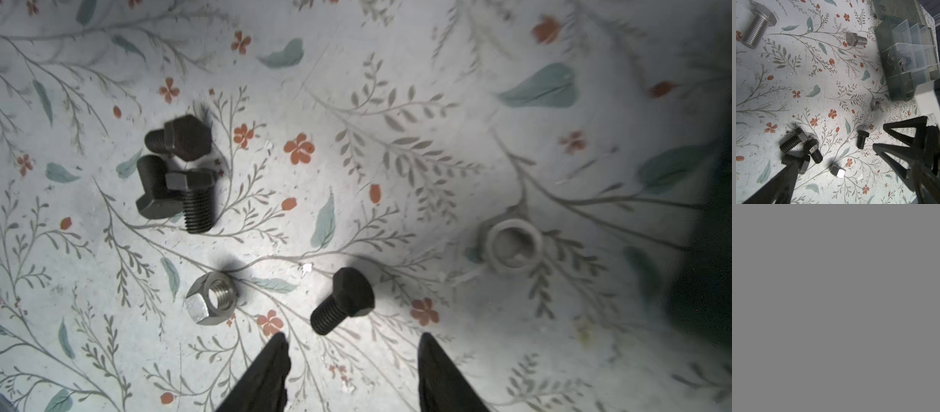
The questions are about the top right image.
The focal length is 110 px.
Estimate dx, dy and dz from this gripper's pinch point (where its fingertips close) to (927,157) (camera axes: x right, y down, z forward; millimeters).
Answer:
(103, 16, 40)

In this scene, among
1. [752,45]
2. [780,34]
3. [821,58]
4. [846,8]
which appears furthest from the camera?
[846,8]

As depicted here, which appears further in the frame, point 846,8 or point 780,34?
point 846,8

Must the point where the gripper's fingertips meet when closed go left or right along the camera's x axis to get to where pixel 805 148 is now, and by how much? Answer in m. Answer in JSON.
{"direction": "left", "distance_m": 0.058}

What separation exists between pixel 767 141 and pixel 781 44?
13.1 cm

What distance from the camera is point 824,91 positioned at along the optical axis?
8.36 inches

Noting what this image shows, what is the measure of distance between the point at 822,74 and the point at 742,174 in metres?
0.163

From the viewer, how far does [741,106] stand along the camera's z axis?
0.159 m

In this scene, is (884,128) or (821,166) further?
(884,128)

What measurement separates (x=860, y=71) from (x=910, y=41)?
6.65 inches

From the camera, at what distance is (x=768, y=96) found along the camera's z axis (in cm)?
17.2

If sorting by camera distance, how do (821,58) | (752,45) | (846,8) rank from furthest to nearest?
(846,8)
(821,58)
(752,45)

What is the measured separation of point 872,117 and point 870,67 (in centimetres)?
11.7

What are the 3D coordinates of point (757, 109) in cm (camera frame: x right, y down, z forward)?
(-10.2, 0.9, 16.6)

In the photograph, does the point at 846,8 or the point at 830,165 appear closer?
the point at 830,165

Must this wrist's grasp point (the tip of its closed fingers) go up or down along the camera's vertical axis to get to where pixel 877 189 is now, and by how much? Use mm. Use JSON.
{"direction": "down", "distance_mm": 137}

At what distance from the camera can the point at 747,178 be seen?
0.508 feet

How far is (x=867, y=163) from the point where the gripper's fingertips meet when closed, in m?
0.178

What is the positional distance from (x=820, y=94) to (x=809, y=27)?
112 mm

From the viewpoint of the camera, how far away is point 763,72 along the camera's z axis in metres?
0.172

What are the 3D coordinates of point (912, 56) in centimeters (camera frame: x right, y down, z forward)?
(20.6, -11.7, 28.9)

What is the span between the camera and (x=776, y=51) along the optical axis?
181mm

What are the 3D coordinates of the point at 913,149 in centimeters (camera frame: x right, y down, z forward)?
(10.7, 6.2, 14.9)

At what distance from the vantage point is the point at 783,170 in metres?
0.087

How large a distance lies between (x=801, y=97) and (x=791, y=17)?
0.394ft

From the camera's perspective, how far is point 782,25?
189mm

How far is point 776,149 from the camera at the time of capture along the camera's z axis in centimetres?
17.2
